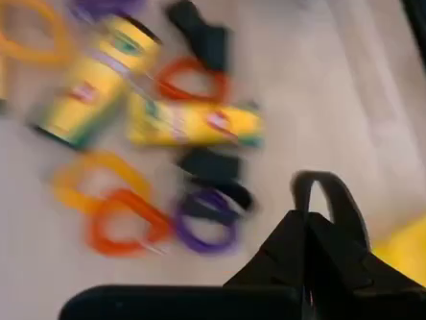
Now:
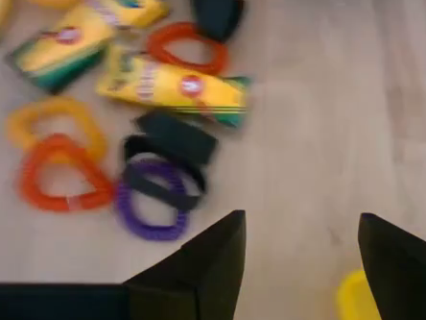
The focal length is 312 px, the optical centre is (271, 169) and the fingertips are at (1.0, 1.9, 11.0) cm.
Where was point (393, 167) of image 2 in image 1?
[373, 149]
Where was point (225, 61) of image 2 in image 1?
[229, 87]
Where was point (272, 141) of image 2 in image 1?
[285, 149]
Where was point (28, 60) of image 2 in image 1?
[58, 123]
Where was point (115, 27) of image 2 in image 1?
[125, 74]
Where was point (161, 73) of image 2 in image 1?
[187, 114]
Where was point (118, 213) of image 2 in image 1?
[182, 242]
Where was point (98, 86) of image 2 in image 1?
[128, 136]
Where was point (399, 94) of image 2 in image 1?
[364, 86]
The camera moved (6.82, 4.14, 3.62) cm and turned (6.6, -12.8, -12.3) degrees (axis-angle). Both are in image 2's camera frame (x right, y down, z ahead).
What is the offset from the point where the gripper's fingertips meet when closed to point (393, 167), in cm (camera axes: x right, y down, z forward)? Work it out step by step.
In image 1: (373, 149)
Lens distortion: small
With the camera's turn undone = (373, 149) rotated by (-6.6, 12.8, 12.3) degrees = (456, 217)
Parallax in x = 456 - 393 = 63 px
Pixels from centre = 456 - 271 = 185 px
Depth = (focal length * move right - pixels from centre * move ahead) / parallax = (312 * 6.82 - 185 * 3.62) / 63 = (2127.84 - 669.7) / 63 = 1458.14 / 63 = 23.1 cm
Right of the camera = (x - centre x) * depth / focal length = (393 - 271) * 23.1 / 312 = 9.0 cm
Down from the camera = (y - centre y) * depth / focal length = (167 - 169) * 23.1 / 312 = -0.1 cm
Offset = (right, down, depth) - fingertips = (9.0, -0.1, 23.1) - (1.0, 1.9, 11.0) = (8.0, -2.0, 12.1) cm
Between the fingers? no
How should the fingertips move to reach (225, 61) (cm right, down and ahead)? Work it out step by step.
In image 1: (229, 87)
Lens distortion: small
With the camera's turn undone = (229, 87) rotated by (-6.6, 12.8, 12.3) degrees = (313, 125)
Parallax in x = 313 - 225 = 88 px
Pixels from centre = 313 - 271 = 42 px
Depth = (focal length * move right - pixels from centre * move ahead) / parallax = (312 * 6.82 - 42 * 3.62) / 88 = (2127.84 - 152.04) / 88 = 1975.8 / 88 = 22.5 cm
Right of the camera = (x - centre x) * depth / focal length = (225 - 271) * 22.5 / 312 = -3.3 cm
Down from the camera = (y - centre y) * depth / focal length = (61 - 169) * 22.5 / 312 = -7.8 cm
Offset = (right, down, depth) - fingertips = (-3.3, -7.8, 22.5) - (1.0, 1.9, 11.0) = (-4.3, -9.7, 11.5) cm
Between the fingers? no
